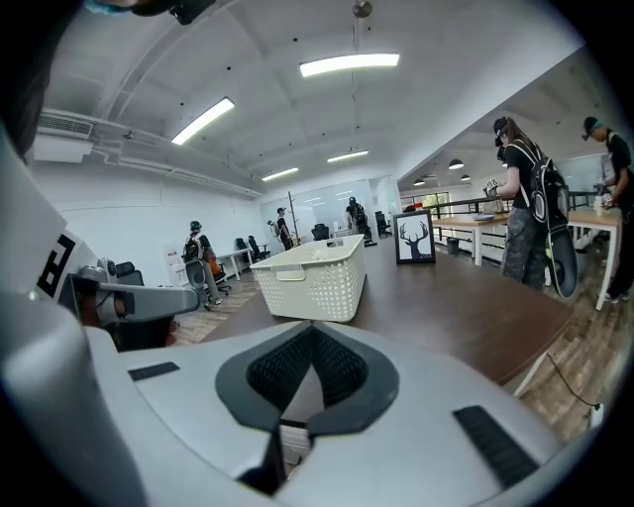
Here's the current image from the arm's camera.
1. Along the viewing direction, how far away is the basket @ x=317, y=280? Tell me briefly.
The z-distance from the camera to the basket @ x=317, y=280 is 0.29 m.
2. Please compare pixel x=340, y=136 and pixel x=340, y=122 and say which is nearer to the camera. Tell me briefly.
In the depth comparison of pixel x=340, y=136 and pixel x=340, y=122, the closer one is pixel x=340, y=122.
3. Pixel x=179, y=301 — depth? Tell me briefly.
Pixel x=179, y=301 is at a depth of 0.12 m.
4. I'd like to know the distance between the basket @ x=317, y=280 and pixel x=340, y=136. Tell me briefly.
The distance of the basket @ x=317, y=280 from pixel x=340, y=136 is about 5.26 m.
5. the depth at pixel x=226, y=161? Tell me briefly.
Measured from the camera, pixel x=226, y=161 is 3.59 m away.
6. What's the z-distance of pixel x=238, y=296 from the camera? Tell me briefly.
The distance between the lens and pixel x=238, y=296 is 2.63 m.
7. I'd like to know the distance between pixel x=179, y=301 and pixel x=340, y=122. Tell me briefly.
The estimated distance from pixel x=340, y=122 to pixel x=179, y=301 is 4.84 m.
